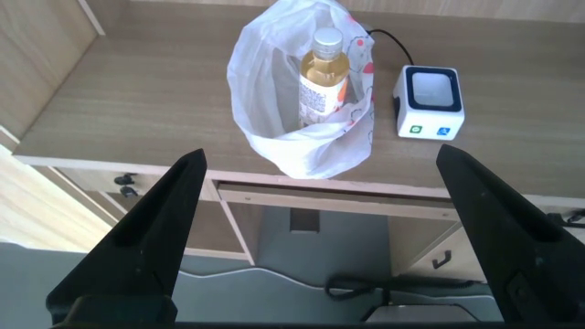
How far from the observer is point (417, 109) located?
476 millimetres

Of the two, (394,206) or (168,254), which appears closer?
(168,254)

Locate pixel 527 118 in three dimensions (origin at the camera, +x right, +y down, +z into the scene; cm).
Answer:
(42.5, -9.5, 54.1)

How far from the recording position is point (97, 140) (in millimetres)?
510

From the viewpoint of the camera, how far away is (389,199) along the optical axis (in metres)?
0.553

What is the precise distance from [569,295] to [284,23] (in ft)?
1.885

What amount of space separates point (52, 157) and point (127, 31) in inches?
13.55

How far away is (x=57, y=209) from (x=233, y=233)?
49.5cm

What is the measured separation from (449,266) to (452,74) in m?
0.578

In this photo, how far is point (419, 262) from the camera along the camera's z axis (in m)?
0.846

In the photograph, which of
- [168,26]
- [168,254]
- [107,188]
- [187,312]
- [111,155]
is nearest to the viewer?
[168,254]

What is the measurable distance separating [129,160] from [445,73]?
1.762ft

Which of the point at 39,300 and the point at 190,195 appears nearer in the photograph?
the point at 190,195

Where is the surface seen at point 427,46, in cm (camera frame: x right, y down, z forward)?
(29.5, -27.0, 65.3)

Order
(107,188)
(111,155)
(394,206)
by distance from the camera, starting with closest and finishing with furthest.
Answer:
(111,155) → (394,206) → (107,188)

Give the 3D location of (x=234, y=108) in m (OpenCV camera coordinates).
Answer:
(-0.085, -0.095, 0.464)

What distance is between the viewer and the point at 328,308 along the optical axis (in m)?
1.009

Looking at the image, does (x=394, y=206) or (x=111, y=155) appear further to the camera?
(x=394, y=206)

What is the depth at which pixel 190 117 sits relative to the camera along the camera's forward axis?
1.766ft

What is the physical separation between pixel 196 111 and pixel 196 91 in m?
0.053

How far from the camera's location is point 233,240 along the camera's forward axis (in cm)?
102.8

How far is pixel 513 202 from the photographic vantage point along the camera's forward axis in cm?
9.0

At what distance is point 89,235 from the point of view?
871 mm
